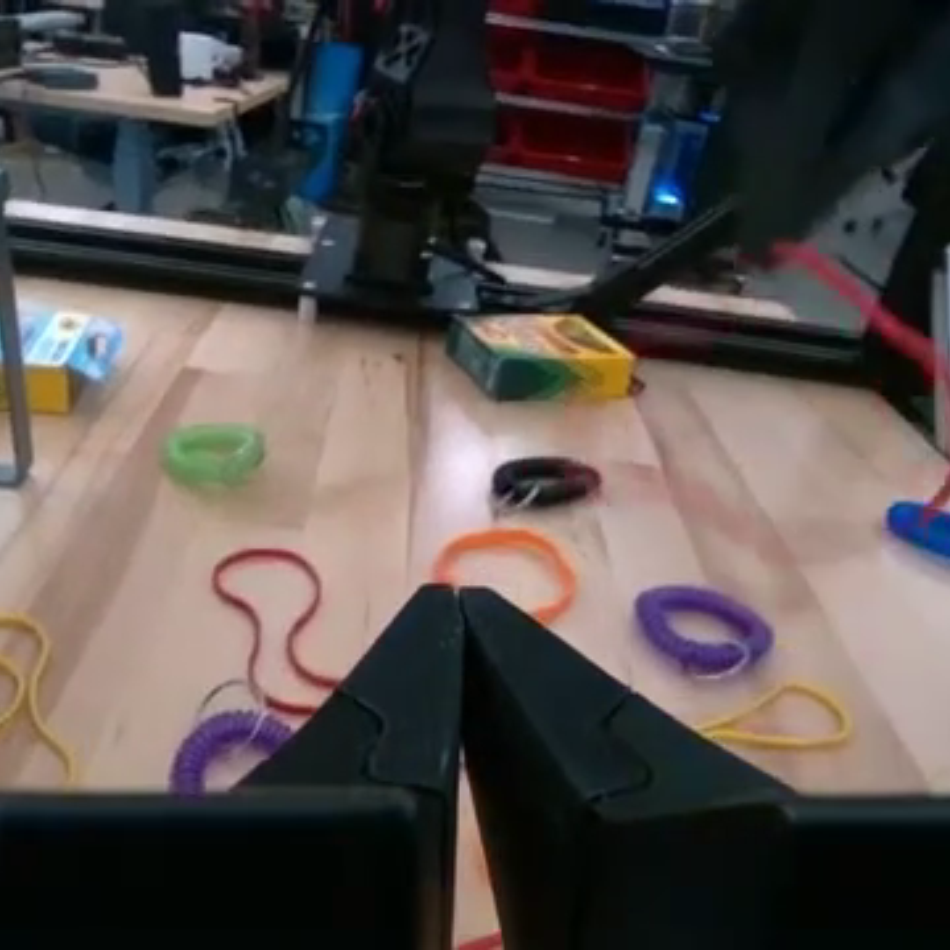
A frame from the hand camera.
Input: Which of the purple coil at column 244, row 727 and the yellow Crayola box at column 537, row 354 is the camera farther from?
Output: the yellow Crayola box
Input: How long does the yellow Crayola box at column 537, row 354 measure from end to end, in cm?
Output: 11.3 cm
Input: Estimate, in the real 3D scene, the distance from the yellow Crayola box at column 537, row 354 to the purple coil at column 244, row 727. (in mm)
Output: 320 mm
